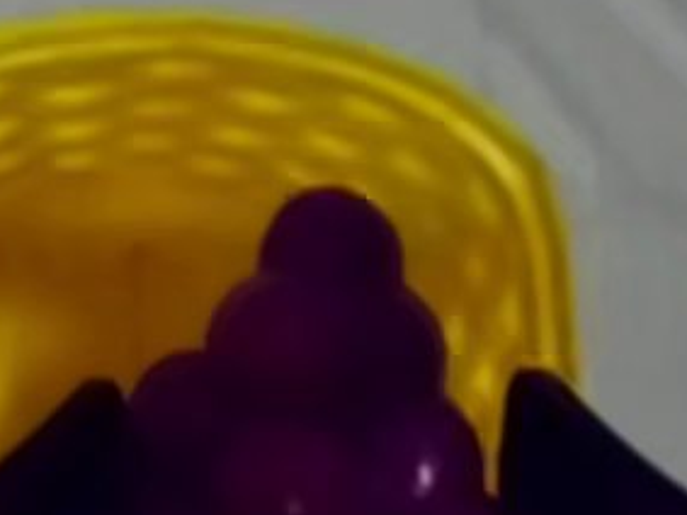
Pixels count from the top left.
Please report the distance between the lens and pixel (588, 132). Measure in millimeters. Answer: Roughly 358 millimeters.
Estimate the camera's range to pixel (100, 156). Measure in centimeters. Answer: Roughly 25.9 centimeters.
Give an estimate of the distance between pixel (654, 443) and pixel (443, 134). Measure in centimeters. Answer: Roughly 16.8 centimeters.
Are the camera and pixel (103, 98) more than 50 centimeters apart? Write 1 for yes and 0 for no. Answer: 0
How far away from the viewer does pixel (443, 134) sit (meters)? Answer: Roughly 0.230 meters.
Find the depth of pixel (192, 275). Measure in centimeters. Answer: Roughly 29.3 centimeters.
